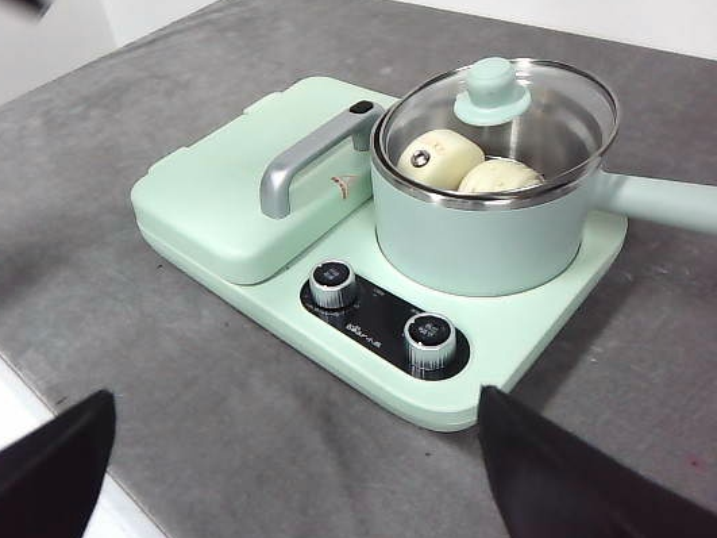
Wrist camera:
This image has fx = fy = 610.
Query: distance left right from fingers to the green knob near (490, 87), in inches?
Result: right by 5
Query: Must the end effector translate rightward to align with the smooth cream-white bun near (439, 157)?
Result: Yes.
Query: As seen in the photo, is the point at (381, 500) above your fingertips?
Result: No.
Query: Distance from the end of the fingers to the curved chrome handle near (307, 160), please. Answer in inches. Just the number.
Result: 14
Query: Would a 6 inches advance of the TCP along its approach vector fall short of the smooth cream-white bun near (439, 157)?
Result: Yes.
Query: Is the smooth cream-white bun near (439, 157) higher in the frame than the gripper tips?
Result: Yes.
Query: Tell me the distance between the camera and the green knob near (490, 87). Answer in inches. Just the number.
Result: 15
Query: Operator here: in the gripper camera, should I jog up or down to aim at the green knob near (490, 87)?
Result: up
